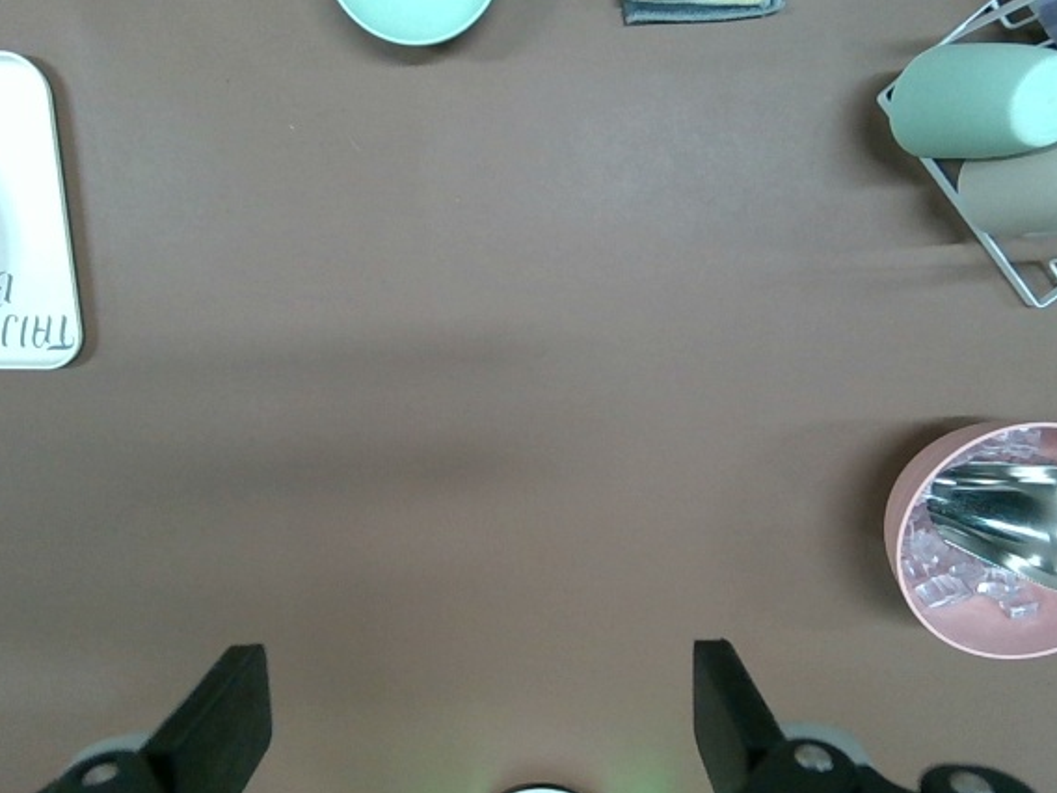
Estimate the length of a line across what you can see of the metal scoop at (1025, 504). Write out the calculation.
Real size ≈ 9.0 cm
Edge pixels: (1022, 576), (1028, 466)
Size in pixels = √((1028 - 1022)² + (576 - 466)²) = 110 px
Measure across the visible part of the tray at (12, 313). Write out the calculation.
Real size ≈ 26.8 cm
Edge pixels: (6, 53), (6, 367)
Size in pixels = 367 - 53 = 314 px
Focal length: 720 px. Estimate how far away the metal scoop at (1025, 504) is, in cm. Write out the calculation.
Distance = focal length · real size / size in pixels = 720 · 9.0 / 110 = 58.9 cm
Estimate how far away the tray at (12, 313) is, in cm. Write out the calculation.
Distance = focal length · real size / size in pixels = 720 · 26.8 / 314 = 61.5 cm
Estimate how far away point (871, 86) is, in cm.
57.4
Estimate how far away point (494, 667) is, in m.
0.696
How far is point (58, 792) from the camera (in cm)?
10.0
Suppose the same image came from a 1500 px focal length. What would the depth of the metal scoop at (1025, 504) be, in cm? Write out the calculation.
Distance = focal length · real size / size in pixels = 1500 · 9.0 / 110 = 122.7 cm
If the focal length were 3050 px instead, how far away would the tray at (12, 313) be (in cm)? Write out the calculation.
Distance = focal length · real size / size in pixels = 3050 · 26.8 / 314 = 260.3 cm
